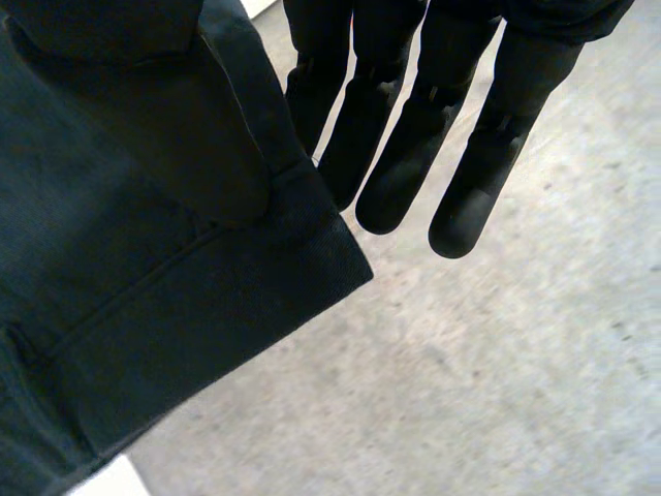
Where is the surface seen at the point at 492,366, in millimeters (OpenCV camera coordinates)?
(295, 218, 725)

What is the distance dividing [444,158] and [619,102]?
375 millimetres

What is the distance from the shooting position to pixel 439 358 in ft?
2.429

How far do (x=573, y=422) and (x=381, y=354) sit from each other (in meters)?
0.339

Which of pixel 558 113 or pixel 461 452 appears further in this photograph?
pixel 558 113

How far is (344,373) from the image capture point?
755 mm

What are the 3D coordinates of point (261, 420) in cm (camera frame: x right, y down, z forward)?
(-12.1, 32.5, 75.1)

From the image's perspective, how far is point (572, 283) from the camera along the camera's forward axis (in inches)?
29.41

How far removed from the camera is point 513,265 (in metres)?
0.770

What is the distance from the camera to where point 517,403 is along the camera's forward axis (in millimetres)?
703

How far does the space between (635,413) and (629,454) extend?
65 mm

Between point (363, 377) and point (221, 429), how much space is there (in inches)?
11.08

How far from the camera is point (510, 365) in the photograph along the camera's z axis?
721mm

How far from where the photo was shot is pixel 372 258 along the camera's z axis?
81.0 cm

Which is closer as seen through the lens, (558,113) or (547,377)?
(547,377)

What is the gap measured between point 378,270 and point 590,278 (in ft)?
1.278

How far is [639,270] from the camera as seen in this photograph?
738 mm

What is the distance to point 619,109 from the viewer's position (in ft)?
2.718

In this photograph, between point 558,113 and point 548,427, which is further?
point 558,113

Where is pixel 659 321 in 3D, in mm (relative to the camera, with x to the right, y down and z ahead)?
(586, 136, 710)

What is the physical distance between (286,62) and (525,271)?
27.87 inches
